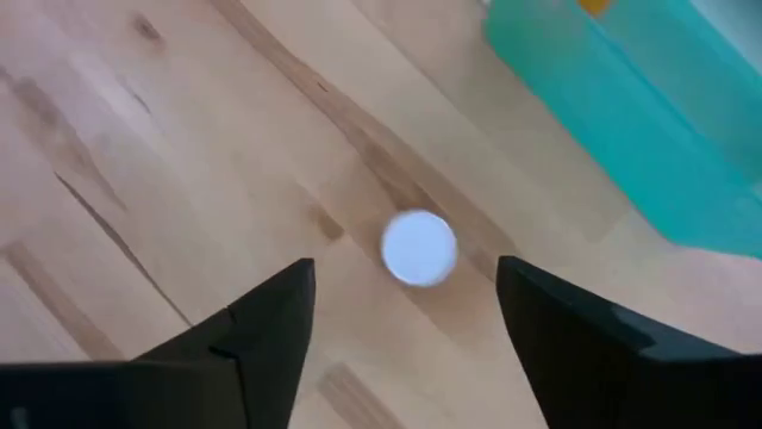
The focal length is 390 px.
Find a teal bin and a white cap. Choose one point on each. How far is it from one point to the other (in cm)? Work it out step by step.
Teal bin: pixel (641, 78), depth ≈ 14.2 cm
White cap: pixel (419, 243), depth ≈ 13.5 cm
Difference across the image ≈ 10.2 cm
Depth difference = 14.2 - 13.5 = 0.7 cm
Distance = √(difference across the image² + depth difference²) = √(10.2² + 0.7²) = 10.2 cm
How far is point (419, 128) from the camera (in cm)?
20.3
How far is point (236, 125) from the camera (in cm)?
20.0
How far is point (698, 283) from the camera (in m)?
0.20
